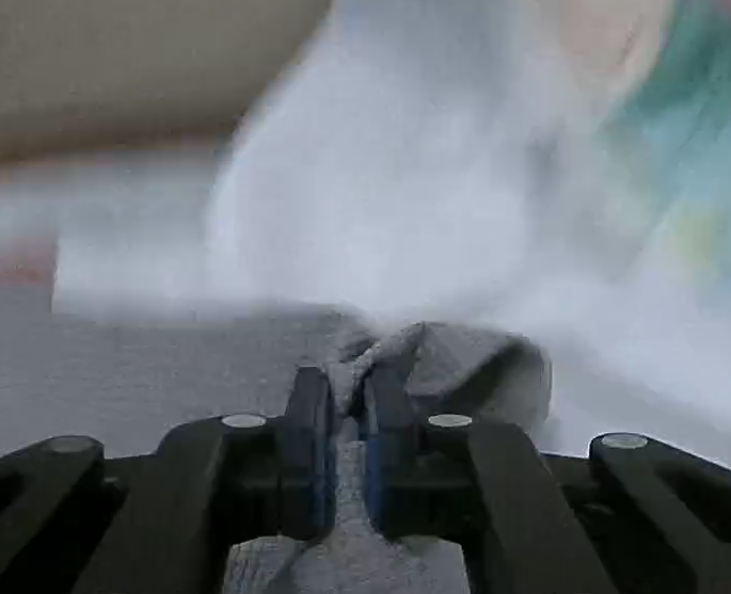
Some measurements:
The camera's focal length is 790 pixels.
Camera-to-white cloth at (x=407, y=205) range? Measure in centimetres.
21.7
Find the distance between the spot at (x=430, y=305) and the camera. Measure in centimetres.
19.8
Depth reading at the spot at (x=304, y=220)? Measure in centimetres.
21.3
